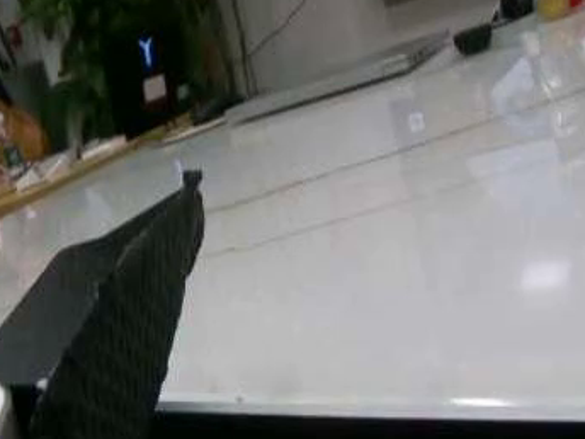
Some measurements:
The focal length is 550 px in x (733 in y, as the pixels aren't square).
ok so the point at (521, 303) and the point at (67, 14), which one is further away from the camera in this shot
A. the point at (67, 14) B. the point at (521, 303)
A
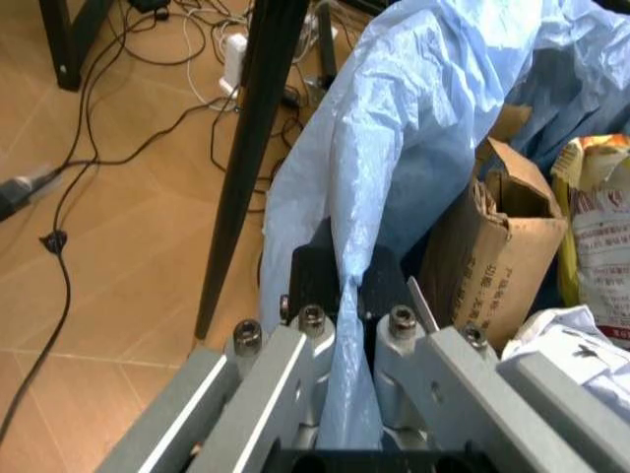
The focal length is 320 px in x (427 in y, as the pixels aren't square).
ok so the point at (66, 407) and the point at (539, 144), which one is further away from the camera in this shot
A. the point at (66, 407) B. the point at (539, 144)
A
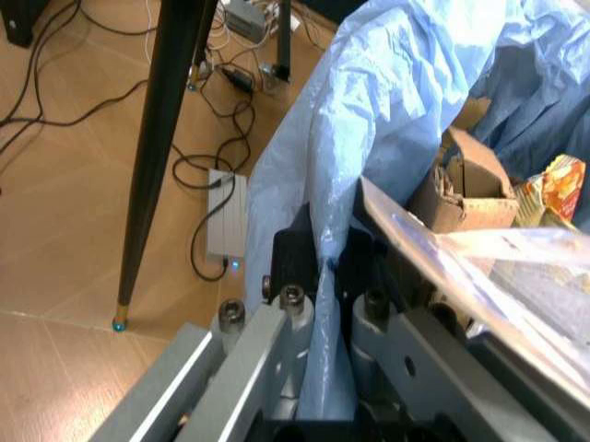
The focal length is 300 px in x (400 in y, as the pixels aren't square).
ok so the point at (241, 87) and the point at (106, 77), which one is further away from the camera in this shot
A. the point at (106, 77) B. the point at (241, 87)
B
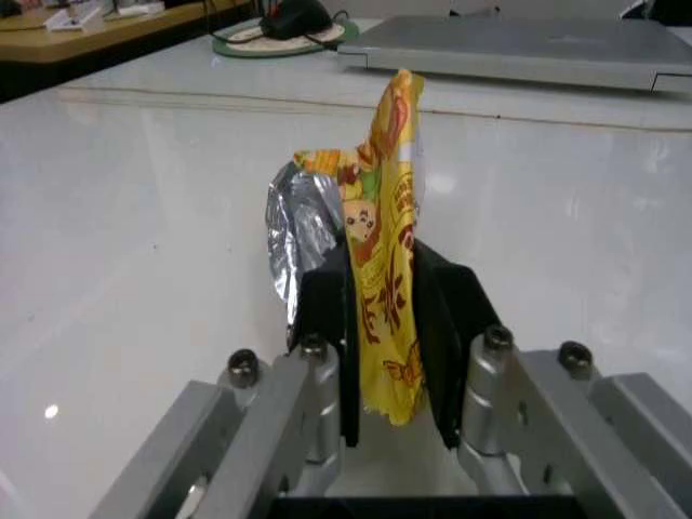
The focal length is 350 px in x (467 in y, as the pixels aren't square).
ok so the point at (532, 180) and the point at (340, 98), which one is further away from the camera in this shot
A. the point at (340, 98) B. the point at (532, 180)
A
